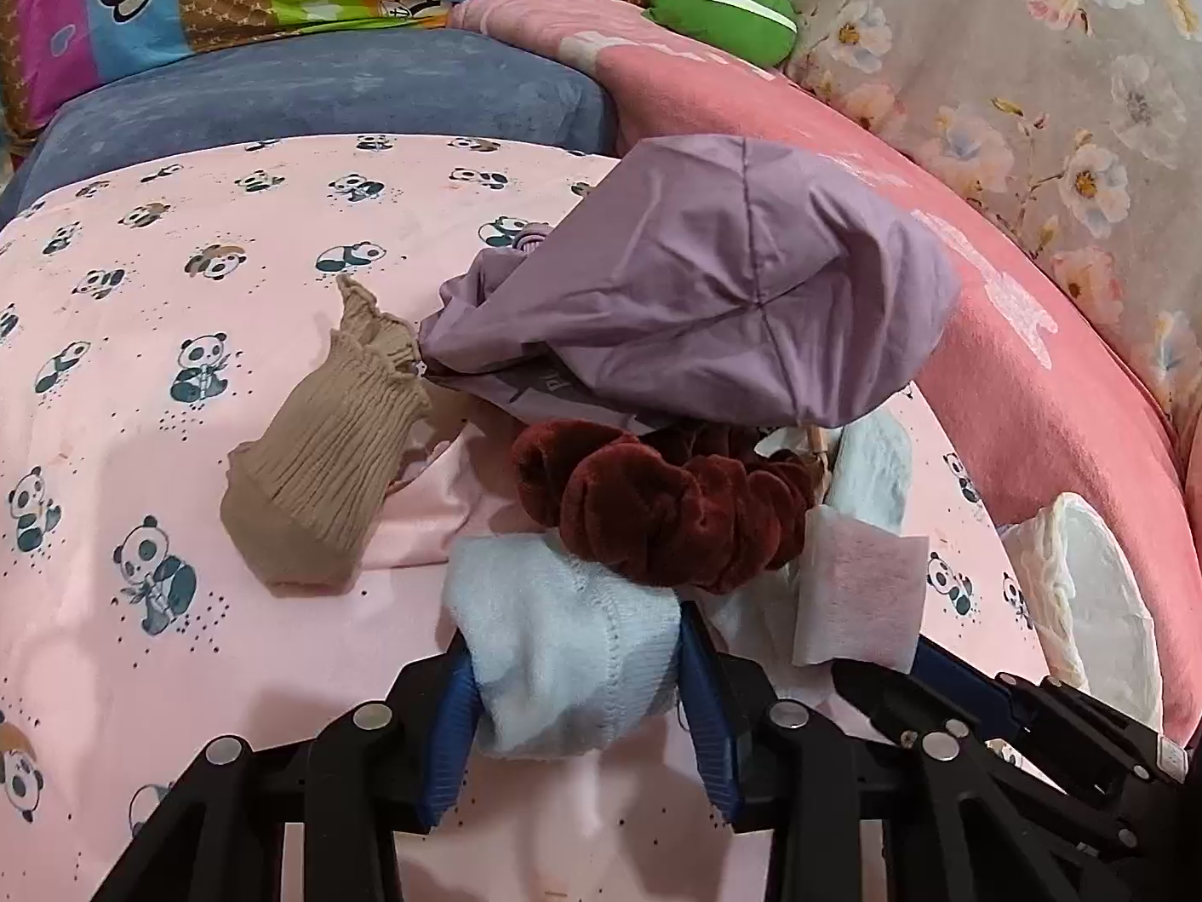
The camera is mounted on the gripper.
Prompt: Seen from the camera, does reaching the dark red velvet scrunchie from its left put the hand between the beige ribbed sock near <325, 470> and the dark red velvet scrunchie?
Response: Yes

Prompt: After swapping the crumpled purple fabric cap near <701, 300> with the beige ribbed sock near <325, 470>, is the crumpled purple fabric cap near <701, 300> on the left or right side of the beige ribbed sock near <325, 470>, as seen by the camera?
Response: Left

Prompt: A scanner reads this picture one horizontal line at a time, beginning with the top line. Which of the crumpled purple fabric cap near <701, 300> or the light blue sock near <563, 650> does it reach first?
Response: The crumpled purple fabric cap

